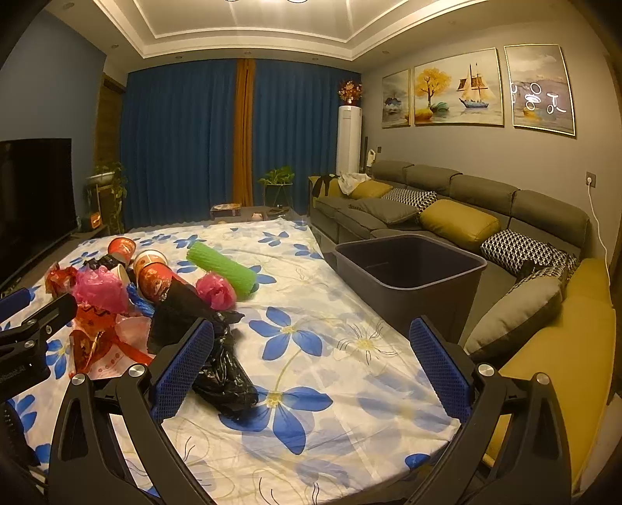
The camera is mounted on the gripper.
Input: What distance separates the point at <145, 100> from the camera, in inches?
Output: Maybe 87.6in.
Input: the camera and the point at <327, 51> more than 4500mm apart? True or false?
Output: False
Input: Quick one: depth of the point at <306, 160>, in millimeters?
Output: 3295mm, roughly.
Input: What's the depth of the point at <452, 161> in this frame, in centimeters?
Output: Roughly 186.2cm from the viewpoint.
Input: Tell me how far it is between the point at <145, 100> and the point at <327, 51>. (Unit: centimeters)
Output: Around 260.1cm.
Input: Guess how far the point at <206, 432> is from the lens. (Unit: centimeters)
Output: The point at <206, 432> sits about 15.5cm away.
